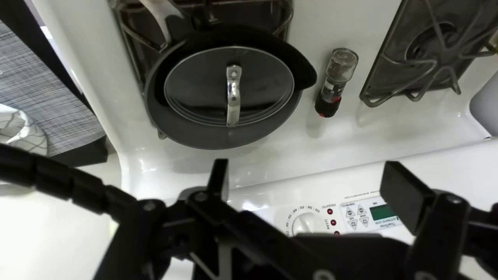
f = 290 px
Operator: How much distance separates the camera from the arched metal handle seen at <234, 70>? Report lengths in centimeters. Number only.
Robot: 32.3
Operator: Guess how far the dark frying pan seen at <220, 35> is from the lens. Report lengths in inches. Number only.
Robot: 11.2
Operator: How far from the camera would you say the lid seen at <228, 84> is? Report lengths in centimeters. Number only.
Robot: 33.8
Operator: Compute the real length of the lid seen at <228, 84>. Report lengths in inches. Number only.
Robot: 6.5
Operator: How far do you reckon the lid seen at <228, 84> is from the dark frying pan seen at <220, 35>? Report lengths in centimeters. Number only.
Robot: 6.6
